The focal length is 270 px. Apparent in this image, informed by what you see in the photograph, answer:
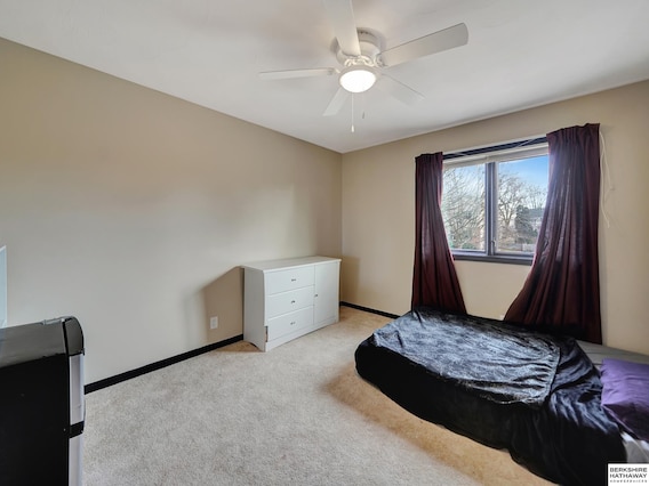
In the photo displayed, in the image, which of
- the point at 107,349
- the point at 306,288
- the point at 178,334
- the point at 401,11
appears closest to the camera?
the point at 401,11

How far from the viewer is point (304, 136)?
136 inches

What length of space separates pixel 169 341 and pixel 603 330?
3.74 meters

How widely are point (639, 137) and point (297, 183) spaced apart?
317cm

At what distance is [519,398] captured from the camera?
1556 millimetres

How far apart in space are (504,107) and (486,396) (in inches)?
99.4

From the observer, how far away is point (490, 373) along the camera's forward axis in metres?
1.81

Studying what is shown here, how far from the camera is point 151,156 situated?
232 centimetres

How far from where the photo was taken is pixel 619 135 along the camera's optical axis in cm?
219

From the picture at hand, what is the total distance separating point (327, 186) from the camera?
4.00 metres

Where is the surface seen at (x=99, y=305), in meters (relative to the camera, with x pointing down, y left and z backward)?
(0.47, 1.70, -2.08)

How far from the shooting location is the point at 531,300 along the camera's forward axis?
256 centimetres

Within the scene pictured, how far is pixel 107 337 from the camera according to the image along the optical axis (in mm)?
2117

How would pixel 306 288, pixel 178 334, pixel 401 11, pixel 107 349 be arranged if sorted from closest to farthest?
pixel 401 11 < pixel 107 349 < pixel 178 334 < pixel 306 288

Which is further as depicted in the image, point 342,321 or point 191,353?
point 342,321

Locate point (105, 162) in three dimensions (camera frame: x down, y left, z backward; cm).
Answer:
(-62, 167, -210)

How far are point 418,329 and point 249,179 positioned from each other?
2338 mm

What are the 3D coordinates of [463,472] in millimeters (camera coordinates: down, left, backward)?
(1199, -724, -1412)

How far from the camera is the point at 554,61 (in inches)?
73.0

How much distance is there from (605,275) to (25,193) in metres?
4.39

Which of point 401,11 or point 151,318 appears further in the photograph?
point 151,318

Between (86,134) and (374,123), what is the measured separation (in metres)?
2.56
